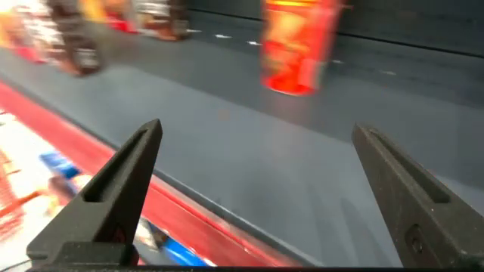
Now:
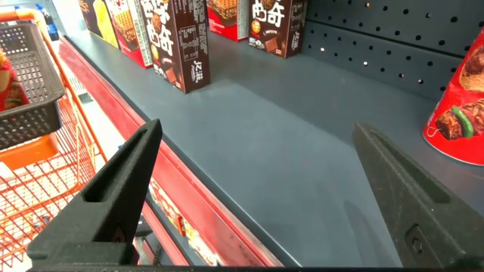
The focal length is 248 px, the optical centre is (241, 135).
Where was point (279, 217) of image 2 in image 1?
hidden
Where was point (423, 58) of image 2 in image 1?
hidden
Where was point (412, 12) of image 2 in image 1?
out of view
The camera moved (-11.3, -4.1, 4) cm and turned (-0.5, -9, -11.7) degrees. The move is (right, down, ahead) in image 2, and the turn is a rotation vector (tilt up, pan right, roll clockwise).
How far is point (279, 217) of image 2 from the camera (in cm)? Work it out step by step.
In image 1: hidden, so can't triangulate
Depth ≈ 22.0 cm
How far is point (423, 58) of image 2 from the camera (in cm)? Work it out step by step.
In image 1: hidden, so can't triangulate
Depth ≈ 36.9 cm
